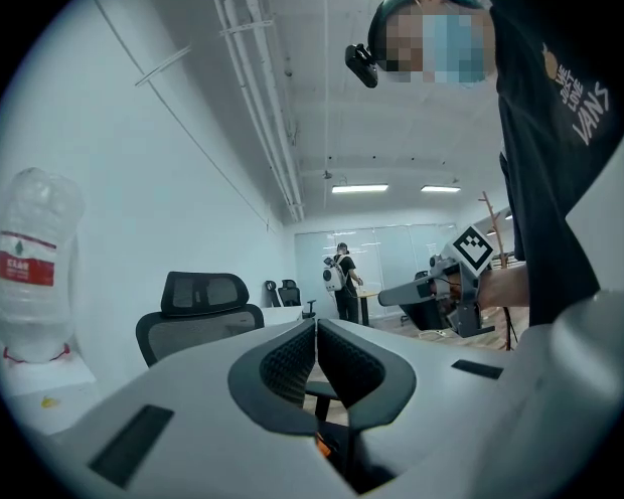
I'm trying to figure out if the chair seen at (x=198, y=313) or the spot at pixel (x=276, y=273) is closer to the camera. Which? Answer in JSON. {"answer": "chair seen at (x=198, y=313)"}
Could you figure out which of the spot at pixel (x=415, y=258) and the spot at pixel (x=363, y=380) is farther away? Answer in JSON. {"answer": "spot at pixel (x=415, y=258)"}
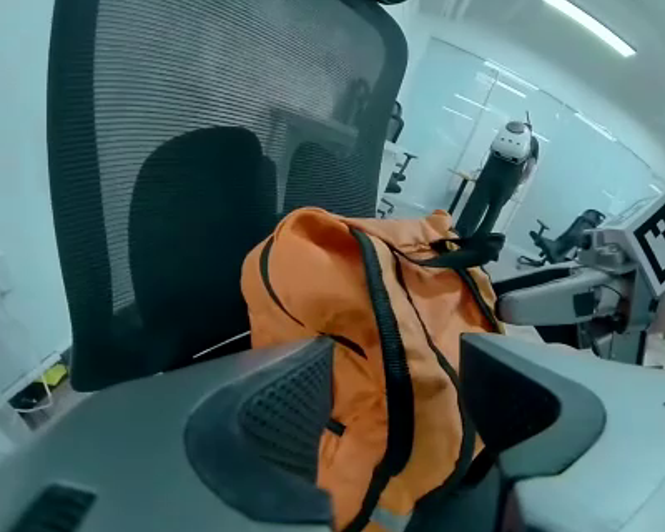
I'm trying to figure out if the spot at pixel (x=308, y=65) or the spot at pixel (x=336, y=133) is closer to the camera. Which? Answer in JSON. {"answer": "spot at pixel (x=308, y=65)"}
Could you figure out which of the spot at pixel (x=192, y=62) and the spot at pixel (x=602, y=120) is farther away? Answer in JSON. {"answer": "spot at pixel (x=602, y=120)"}
